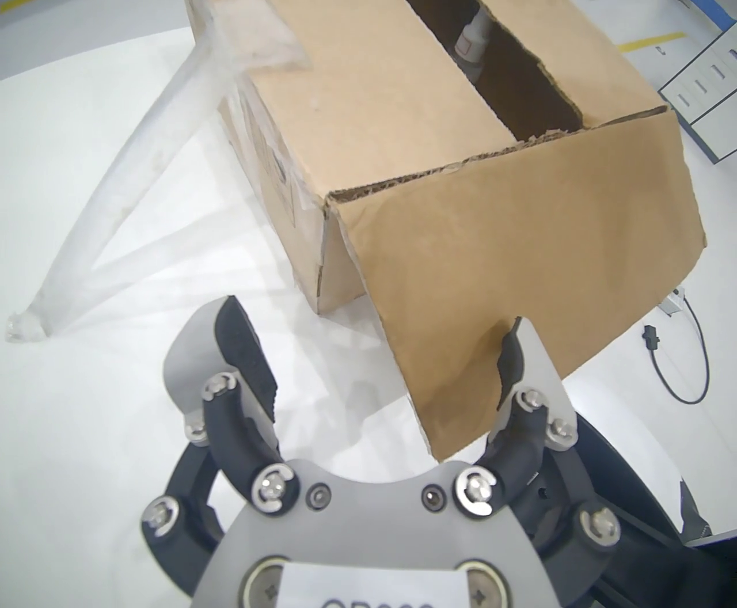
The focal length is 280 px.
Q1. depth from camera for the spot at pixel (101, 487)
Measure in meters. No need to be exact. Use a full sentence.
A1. The estimated depth of the spot at pixel (101, 487) from the camera is 0.18 m.

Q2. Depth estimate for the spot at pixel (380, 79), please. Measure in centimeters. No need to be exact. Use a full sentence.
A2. The spot at pixel (380, 79) sits 13 cm from the camera.

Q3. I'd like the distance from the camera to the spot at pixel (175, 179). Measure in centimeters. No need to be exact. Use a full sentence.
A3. In this image, the depth of the spot at pixel (175, 179) is roughly 26 cm.

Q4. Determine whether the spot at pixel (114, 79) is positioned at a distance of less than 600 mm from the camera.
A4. yes

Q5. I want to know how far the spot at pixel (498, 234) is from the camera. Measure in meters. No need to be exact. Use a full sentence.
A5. The distance from the camera to the spot at pixel (498, 234) is 0.12 m.

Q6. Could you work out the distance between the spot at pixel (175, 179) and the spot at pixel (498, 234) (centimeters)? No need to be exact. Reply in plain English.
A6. Straight-line distance, the spot at pixel (175, 179) to the spot at pixel (498, 234): 30 cm.

